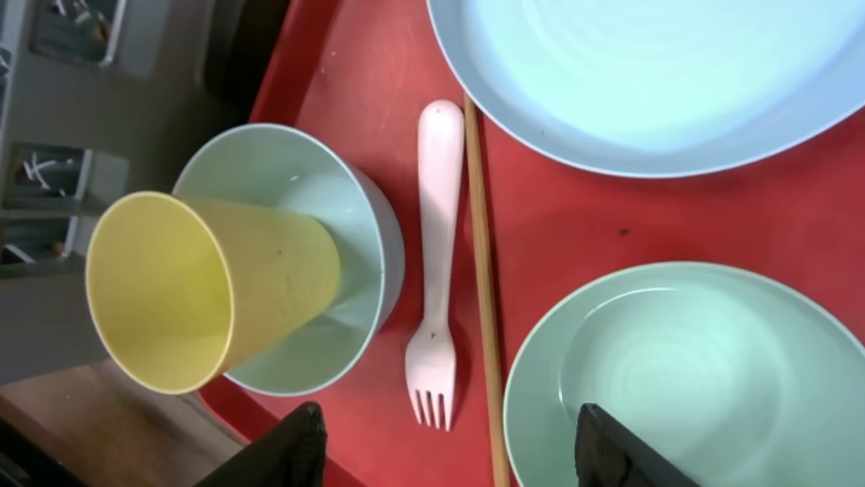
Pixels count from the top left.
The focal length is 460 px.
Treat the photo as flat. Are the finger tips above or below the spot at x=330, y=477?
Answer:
Above.
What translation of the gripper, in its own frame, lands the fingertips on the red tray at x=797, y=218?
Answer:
Right: 13.3 centimeters / up: 1.1 centimeters / forward: 9.4 centimeters.
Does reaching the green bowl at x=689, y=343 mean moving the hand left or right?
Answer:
Right.
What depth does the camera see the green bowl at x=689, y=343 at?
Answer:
~18.9 centimeters.
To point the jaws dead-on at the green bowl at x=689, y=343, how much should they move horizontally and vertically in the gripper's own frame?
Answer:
Right: 9.8 centimeters / down: 4.0 centimeters.
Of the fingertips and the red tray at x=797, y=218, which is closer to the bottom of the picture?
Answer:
The fingertips.
